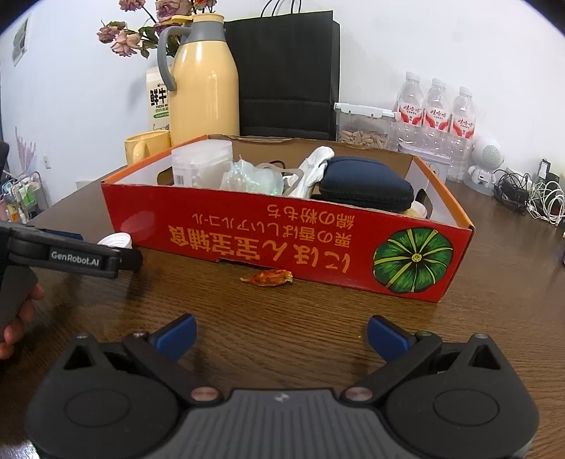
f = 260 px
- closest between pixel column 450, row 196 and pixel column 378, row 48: pixel column 450, row 196
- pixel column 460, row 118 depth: 409 mm
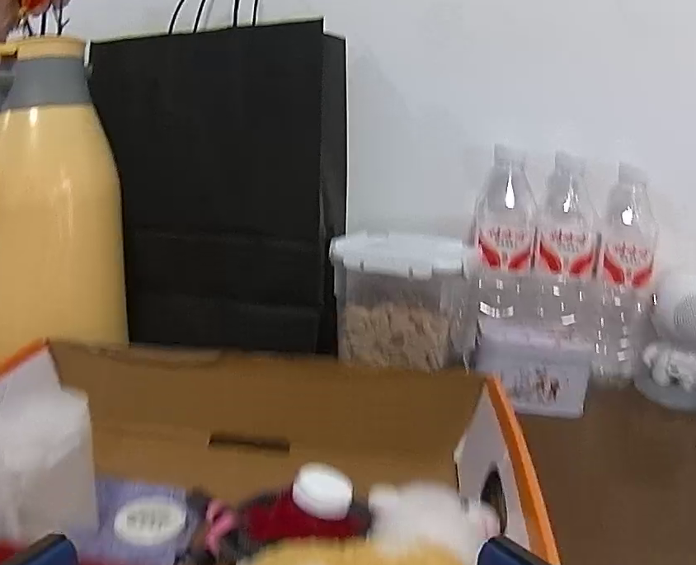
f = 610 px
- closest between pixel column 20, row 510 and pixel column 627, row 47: pixel column 20, row 510
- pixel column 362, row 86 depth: 625 mm
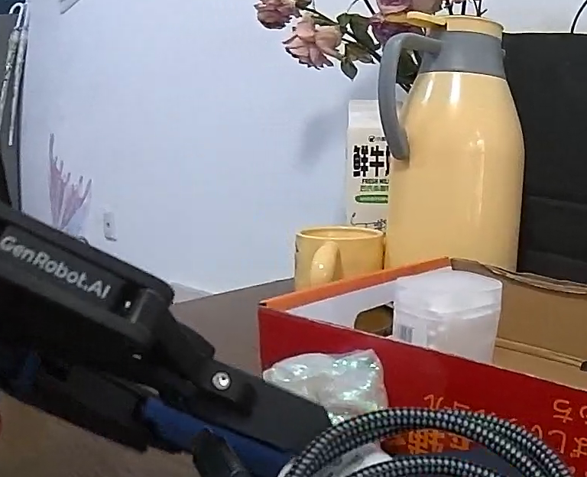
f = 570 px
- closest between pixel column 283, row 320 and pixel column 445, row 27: pixel column 283, row 320
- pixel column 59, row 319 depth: 139 mm
